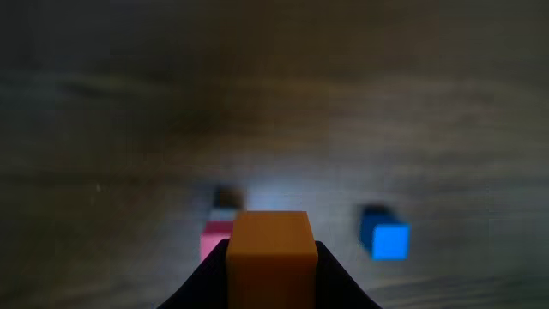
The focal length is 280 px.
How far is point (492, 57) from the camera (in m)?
0.215
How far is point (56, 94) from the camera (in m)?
0.201
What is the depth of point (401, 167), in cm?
22.3
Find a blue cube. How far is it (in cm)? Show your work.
Location: (383, 232)
Edge pixels: (360, 233), (408, 233)
Size in pixels = 408 - 360 = 48 px
Real size: about 3.5 cm
Distance from the camera = focal length * real size / size in pixels = 280 * 3.5 / 48 = 20.4 cm
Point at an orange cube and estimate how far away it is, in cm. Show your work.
Location: (271, 251)
Edge pixels: (226, 260), (317, 260)
Size in pixels = 317 - 226 = 91 px
Real size: about 2.7 cm
Distance from the camera = focal length * real size / size in pixels = 280 * 2.7 / 91 = 8.3 cm
